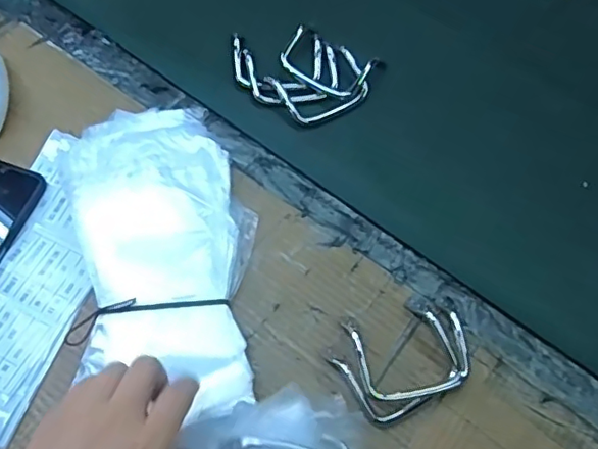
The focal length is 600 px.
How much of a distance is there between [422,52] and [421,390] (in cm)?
39.4

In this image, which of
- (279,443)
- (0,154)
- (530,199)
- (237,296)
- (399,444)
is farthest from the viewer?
(530,199)

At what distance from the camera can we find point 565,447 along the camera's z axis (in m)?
0.46

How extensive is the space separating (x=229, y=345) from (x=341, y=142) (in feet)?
0.75

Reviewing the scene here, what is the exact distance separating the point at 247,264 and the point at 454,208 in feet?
0.73

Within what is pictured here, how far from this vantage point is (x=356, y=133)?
0.58m

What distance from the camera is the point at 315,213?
53.5 cm

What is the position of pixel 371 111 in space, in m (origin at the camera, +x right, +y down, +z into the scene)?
(0.073, -0.113, 0.594)

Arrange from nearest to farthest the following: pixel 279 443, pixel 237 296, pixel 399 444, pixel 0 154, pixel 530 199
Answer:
pixel 279 443
pixel 399 444
pixel 237 296
pixel 0 154
pixel 530 199

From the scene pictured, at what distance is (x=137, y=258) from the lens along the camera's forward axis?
1.549 ft

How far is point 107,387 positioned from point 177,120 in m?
0.27

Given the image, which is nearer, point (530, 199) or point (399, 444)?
point (399, 444)

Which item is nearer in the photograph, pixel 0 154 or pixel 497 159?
pixel 0 154

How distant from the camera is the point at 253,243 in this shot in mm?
514

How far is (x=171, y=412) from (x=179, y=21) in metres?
0.43

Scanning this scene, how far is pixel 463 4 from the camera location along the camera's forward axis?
691 mm

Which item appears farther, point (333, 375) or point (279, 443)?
point (333, 375)

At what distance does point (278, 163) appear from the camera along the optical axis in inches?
21.97

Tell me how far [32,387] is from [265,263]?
201mm

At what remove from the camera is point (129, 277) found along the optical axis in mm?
467

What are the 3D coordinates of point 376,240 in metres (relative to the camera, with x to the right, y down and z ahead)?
(0.068, 0.014, 0.526)

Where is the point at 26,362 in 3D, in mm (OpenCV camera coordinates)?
(-209, 106, 468)

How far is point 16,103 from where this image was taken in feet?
1.85
